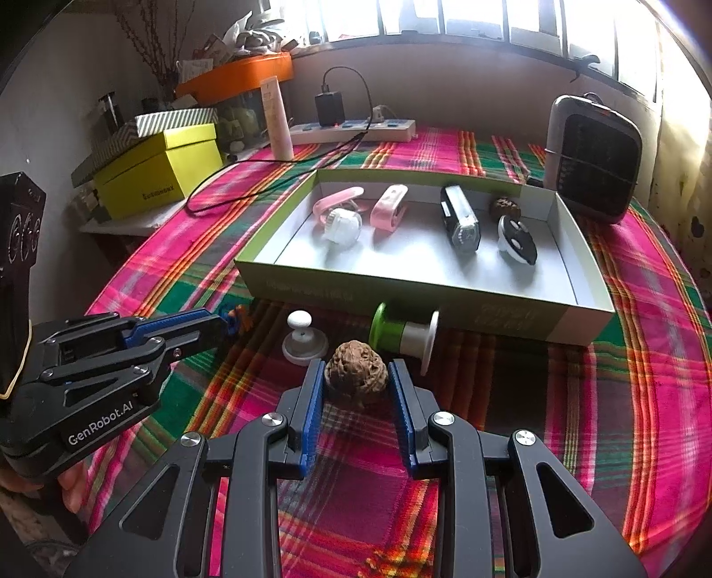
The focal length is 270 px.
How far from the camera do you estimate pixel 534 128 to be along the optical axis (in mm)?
408

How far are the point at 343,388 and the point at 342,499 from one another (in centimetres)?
5.7

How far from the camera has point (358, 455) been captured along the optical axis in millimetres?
116

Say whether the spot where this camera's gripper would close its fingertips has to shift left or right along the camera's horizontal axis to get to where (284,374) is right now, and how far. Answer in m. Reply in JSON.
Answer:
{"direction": "left", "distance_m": 0.041}

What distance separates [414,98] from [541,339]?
1.904ft

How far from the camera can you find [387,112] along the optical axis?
0.446 metres

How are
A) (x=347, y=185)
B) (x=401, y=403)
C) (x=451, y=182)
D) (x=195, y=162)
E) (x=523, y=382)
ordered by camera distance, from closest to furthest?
(x=401, y=403) < (x=523, y=382) < (x=451, y=182) < (x=347, y=185) < (x=195, y=162)

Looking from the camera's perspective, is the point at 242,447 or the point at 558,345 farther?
the point at 558,345

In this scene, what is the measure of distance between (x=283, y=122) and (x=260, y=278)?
314 mm

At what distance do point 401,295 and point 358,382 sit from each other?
57mm

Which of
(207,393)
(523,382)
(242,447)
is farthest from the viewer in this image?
(207,393)

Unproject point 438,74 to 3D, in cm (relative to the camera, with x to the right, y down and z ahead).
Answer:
(18.1, -47.7, 41.7)

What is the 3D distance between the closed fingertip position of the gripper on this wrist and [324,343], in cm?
2.9

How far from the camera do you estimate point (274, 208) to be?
28.7 centimetres

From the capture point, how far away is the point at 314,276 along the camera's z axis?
0.154 metres

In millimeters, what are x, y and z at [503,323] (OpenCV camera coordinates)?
(84, 14, 137)

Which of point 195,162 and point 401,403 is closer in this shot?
point 401,403

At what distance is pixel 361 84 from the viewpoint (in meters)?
0.492

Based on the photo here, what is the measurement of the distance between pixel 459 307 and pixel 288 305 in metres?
0.111

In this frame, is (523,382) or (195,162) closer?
(523,382)

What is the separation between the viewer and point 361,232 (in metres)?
0.228

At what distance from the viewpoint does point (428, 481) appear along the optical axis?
10.3 cm

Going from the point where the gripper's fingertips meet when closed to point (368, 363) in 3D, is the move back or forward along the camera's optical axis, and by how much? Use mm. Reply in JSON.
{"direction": "back", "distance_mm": 22}

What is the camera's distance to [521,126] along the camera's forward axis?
0.420 metres

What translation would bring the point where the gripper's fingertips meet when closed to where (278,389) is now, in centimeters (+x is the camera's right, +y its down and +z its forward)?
(-4.4, 1.5, 1.6)

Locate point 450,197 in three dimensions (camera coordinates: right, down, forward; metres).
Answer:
(0.079, -0.083, 0.206)

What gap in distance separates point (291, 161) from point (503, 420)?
41.6 centimetres
